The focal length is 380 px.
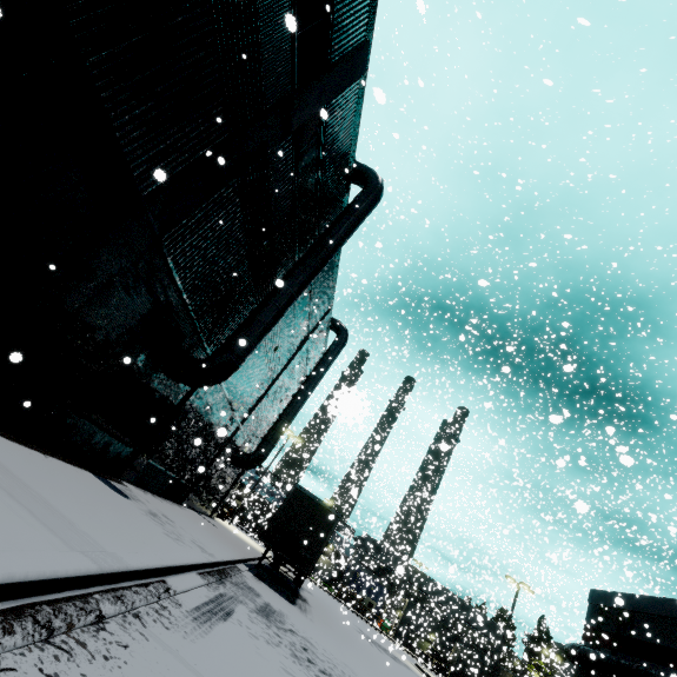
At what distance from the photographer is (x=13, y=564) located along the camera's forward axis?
3043 mm

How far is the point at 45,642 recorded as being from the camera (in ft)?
9.98

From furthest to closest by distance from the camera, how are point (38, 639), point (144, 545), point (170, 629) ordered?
point (144, 545)
point (170, 629)
point (38, 639)

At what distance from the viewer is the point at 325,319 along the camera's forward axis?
26.4 meters

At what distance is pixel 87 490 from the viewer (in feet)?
25.4

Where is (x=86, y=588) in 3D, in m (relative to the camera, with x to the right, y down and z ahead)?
(-2.82, 2.78, 4.17)

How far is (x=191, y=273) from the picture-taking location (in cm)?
1072

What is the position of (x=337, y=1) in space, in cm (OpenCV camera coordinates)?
(-6, -931, 1031)

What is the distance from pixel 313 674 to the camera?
312 inches

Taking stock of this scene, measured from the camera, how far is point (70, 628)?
3.35 metres

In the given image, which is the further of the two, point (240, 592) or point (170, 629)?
point (240, 592)

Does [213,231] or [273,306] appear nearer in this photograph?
[213,231]

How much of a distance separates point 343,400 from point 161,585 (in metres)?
6.89

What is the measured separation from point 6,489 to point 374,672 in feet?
49.0

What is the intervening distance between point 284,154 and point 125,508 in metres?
10.8

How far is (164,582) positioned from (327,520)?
473 inches

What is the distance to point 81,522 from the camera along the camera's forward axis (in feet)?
18.1

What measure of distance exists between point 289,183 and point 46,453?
34.2ft

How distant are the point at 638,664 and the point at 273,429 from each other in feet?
79.0

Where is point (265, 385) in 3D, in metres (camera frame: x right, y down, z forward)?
(-4.43, 2.78, 22.53)

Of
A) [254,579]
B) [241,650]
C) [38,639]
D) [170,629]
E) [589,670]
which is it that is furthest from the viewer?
[589,670]

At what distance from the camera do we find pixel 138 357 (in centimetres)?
1053
